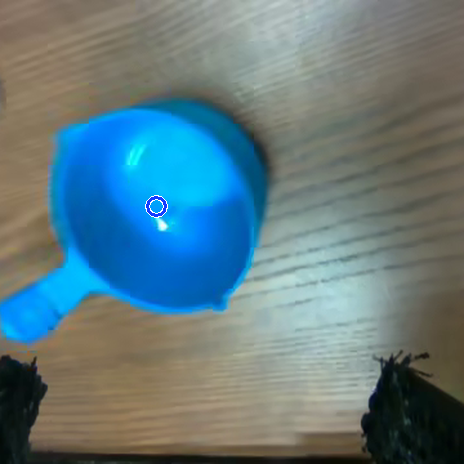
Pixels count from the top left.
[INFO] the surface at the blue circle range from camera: 207 mm
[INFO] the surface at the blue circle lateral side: Left
